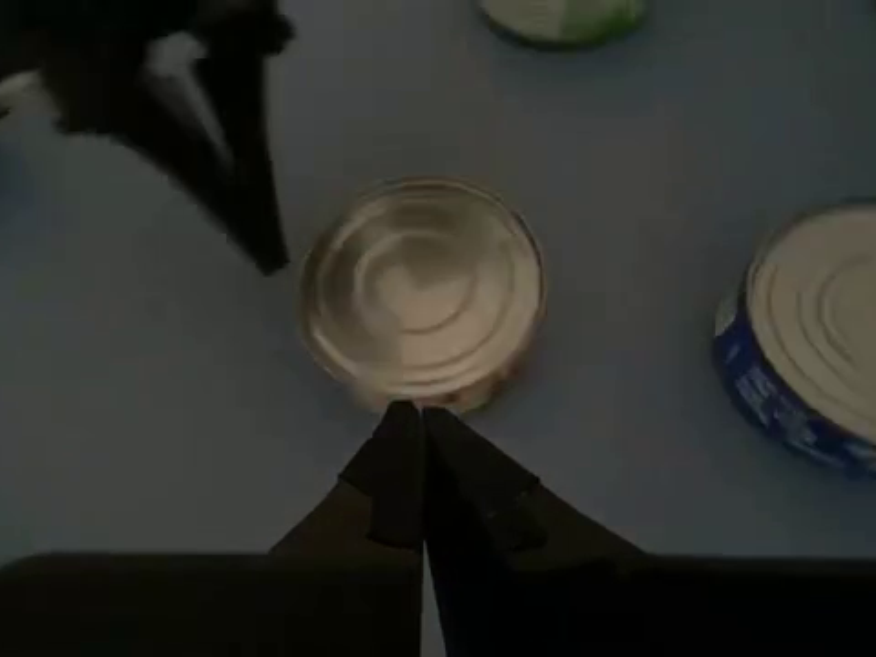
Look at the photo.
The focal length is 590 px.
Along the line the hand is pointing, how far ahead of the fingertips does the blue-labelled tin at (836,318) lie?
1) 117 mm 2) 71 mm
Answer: 2)
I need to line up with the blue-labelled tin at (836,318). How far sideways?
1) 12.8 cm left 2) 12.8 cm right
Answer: 2)
